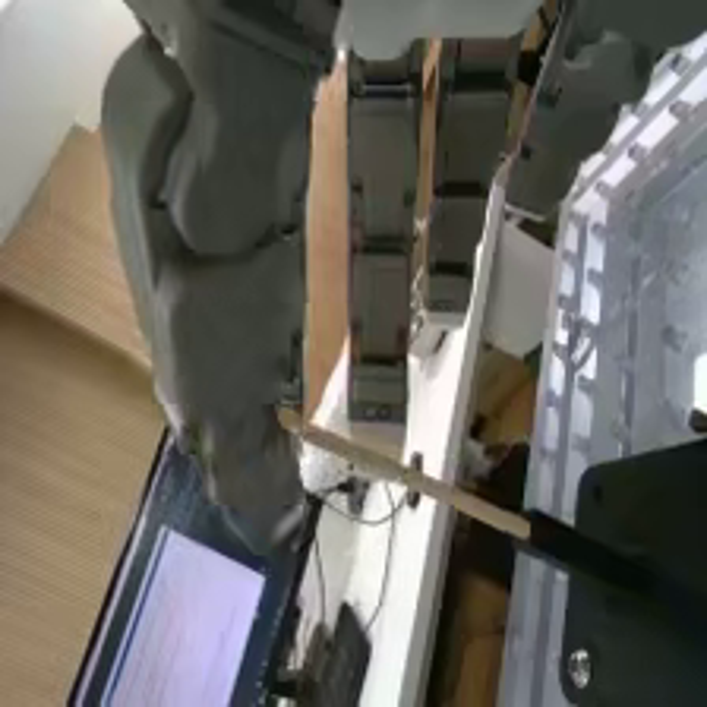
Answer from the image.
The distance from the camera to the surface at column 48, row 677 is 208.0 cm.
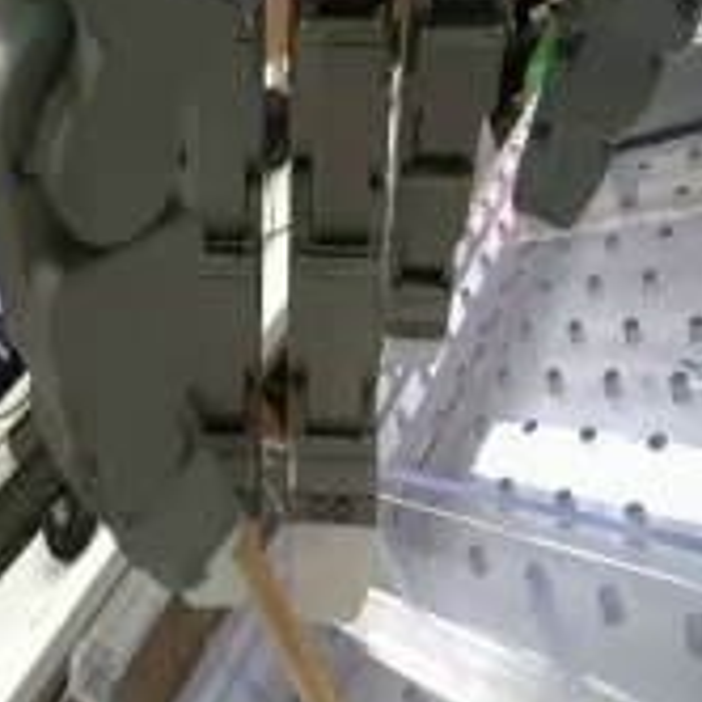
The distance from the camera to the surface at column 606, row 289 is 27.8 cm.
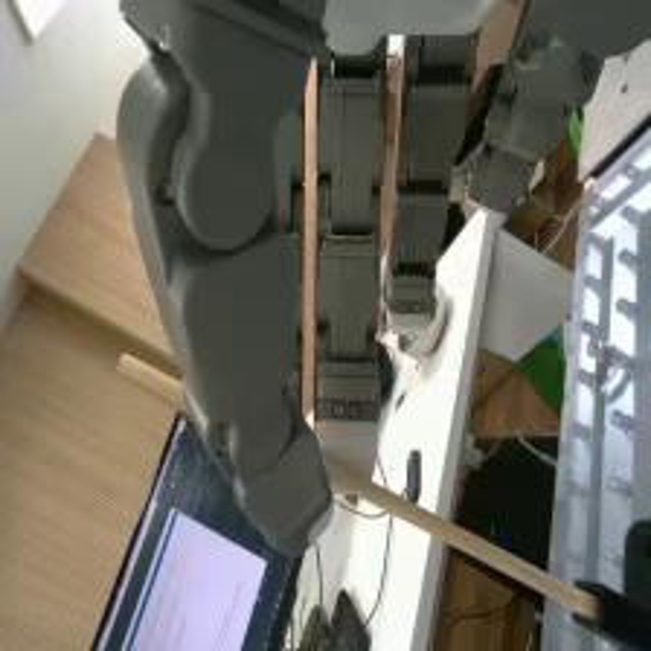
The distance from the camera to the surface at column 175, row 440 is 82.2 cm.
